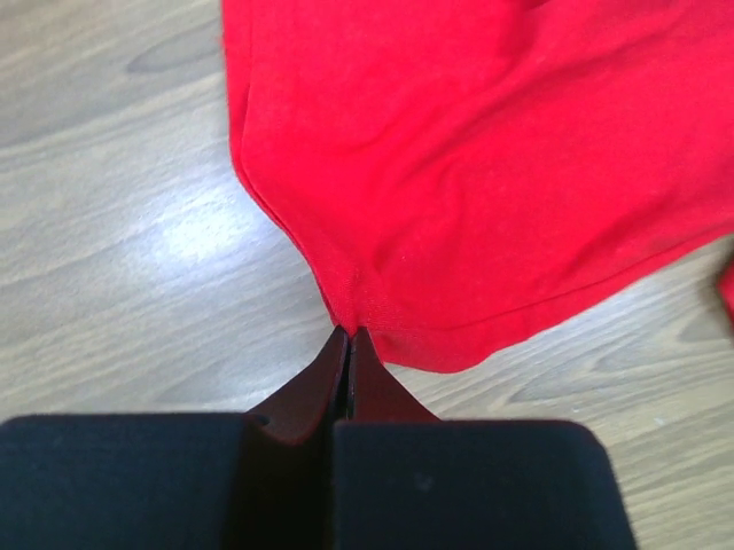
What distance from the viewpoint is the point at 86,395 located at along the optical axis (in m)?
0.225

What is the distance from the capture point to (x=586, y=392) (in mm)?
227

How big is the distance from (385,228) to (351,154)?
0.037 meters

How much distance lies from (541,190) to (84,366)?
237mm

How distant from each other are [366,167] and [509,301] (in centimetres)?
9.2

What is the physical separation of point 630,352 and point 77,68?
0.963ft

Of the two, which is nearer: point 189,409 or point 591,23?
point 591,23

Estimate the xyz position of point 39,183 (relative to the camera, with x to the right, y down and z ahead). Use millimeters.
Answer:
(-154, -45, 207)

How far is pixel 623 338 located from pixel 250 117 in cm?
20.7

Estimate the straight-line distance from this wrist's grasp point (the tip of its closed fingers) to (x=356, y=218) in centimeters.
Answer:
7.3

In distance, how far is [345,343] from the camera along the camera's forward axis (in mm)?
127

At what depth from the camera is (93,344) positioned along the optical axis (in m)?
0.220

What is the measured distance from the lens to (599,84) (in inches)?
7.80

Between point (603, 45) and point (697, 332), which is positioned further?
point (697, 332)

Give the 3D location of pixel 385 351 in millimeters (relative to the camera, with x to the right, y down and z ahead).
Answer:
(7, 33, 211)

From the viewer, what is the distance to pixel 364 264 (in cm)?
20.7

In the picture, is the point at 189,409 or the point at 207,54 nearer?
the point at 207,54

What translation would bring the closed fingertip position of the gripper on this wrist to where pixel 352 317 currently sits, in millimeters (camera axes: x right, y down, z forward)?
(-1, -2, 55)

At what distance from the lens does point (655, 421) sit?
230 mm

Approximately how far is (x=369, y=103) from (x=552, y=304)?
0.126 metres

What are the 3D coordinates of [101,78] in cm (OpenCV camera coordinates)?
(-12.0, -9.1, 19.9)

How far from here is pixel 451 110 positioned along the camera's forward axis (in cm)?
19.9

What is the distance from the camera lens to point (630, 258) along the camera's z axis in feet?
0.683

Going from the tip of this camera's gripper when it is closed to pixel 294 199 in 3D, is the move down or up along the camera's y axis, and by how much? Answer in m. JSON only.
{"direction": "up", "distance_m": 0.055}

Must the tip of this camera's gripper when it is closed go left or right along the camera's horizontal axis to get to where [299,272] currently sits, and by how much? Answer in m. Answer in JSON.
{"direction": "left", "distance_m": 0.027}
